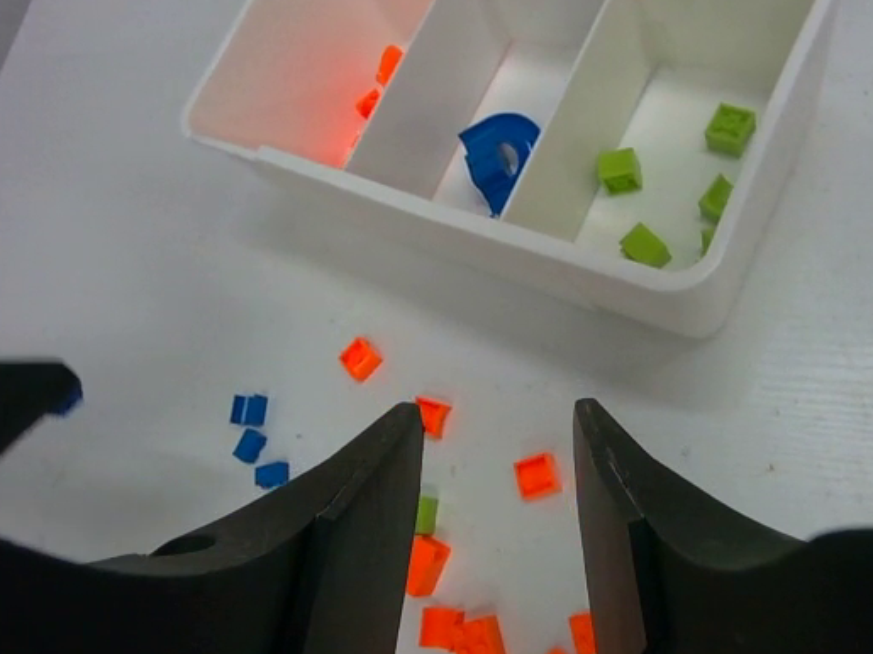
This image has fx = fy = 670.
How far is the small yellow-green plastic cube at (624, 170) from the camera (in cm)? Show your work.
Physical span: about 1.8 cm
Edges: (598, 174), (640, 168)
Apparent span = sqrt((640 - 598)^2 + (174 - 168)^2) = 42 px
Distance = focal length * physical span / apparent span = 670 * 1.8 / 42 = 28.7 cm
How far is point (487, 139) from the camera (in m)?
0.324
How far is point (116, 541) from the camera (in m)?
0.374
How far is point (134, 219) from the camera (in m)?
0.457
